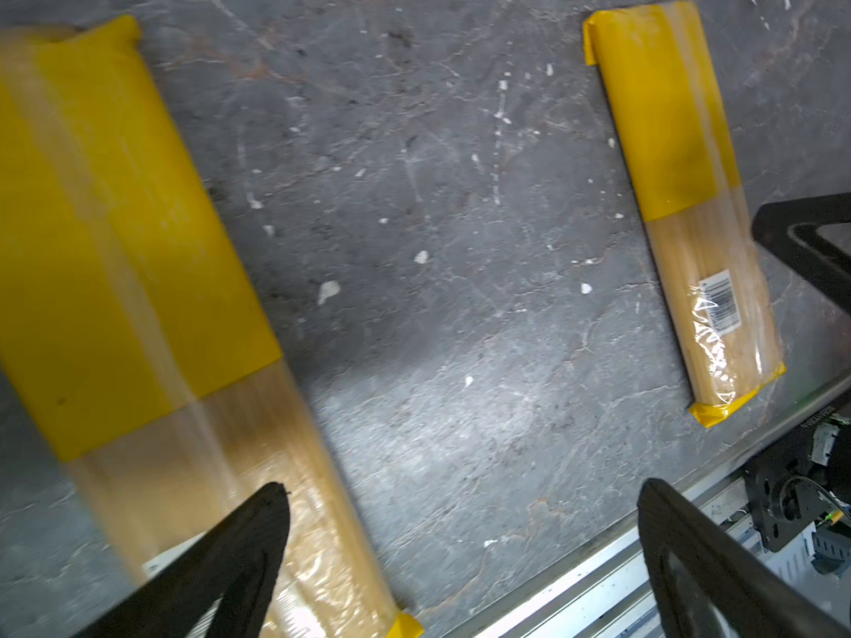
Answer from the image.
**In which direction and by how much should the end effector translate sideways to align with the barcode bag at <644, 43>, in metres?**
Estimate: 0.119 metres to the right.

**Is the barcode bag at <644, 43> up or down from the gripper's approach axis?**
Move the gripper up.

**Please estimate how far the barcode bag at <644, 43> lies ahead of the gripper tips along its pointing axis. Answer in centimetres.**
About 21.3 centimetres, forward only.

